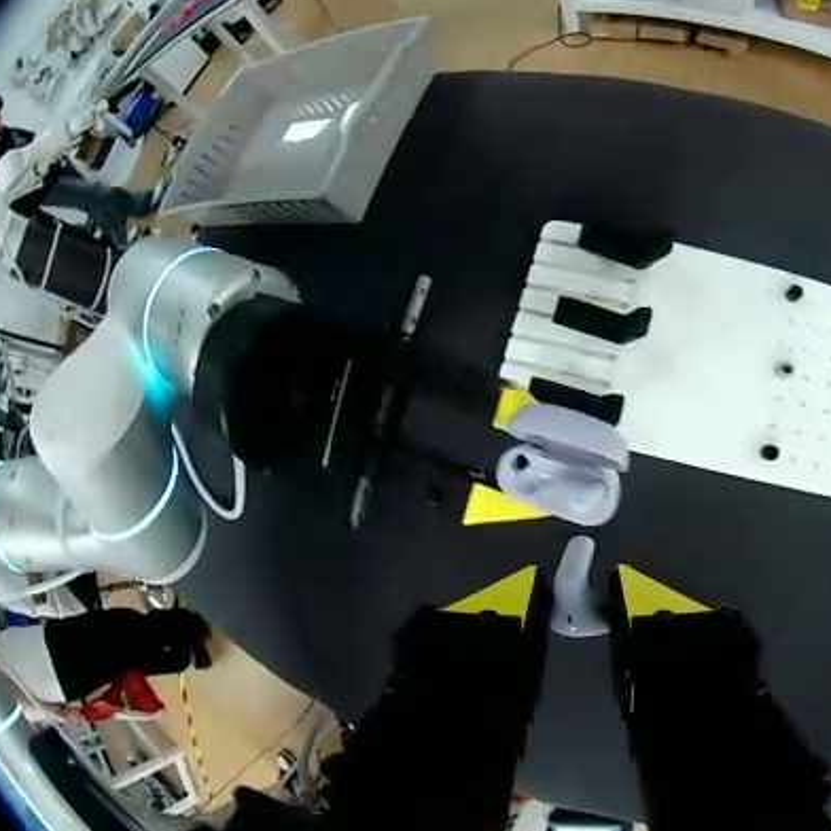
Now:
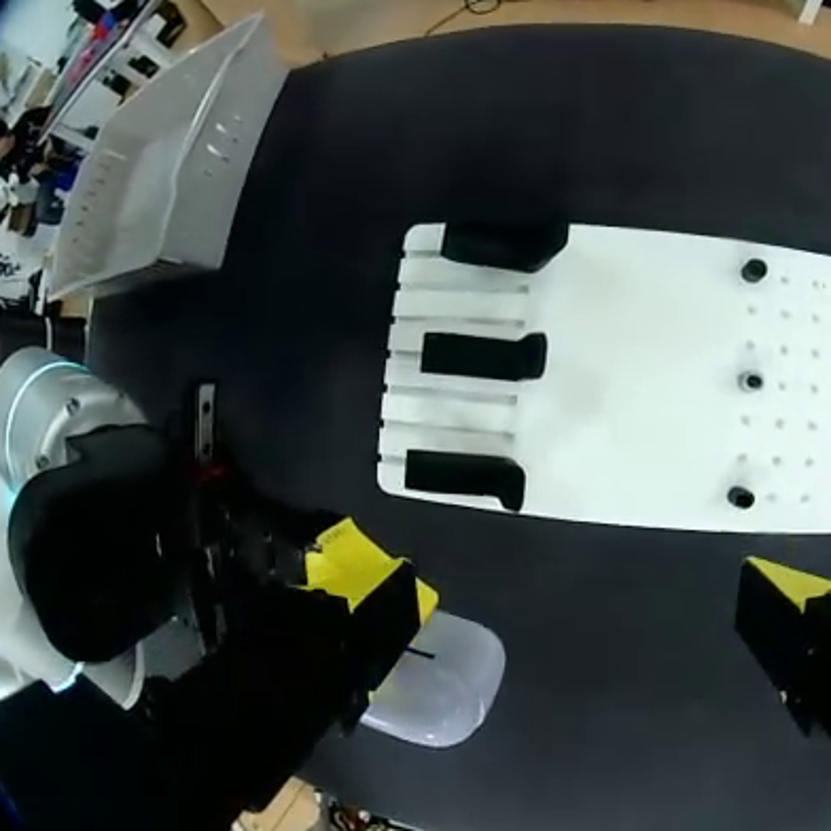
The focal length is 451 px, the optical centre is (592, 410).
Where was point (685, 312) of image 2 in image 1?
[743, 315]
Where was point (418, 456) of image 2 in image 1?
[541, 382]
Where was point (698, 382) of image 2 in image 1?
[746, 365]
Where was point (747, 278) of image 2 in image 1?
[788, 298]
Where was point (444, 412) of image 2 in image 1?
[557, 358]
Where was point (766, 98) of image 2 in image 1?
[819, 168]
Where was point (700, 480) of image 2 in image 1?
[740, 434]
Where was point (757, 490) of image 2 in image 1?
[782, 450]
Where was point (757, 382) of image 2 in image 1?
[789, 372]
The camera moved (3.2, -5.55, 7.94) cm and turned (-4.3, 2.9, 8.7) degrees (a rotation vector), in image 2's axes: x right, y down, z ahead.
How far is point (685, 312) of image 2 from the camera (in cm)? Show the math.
Same point in image 1: (743, 315)
Lens distortion: too large to triangulate
Depth by eye ≈ 22.8 cm
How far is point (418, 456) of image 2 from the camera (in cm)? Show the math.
Same point in image 1: (541, 382)
Lens distortion: too large to triangulate
Depth by eye ≈ 20.9 cm
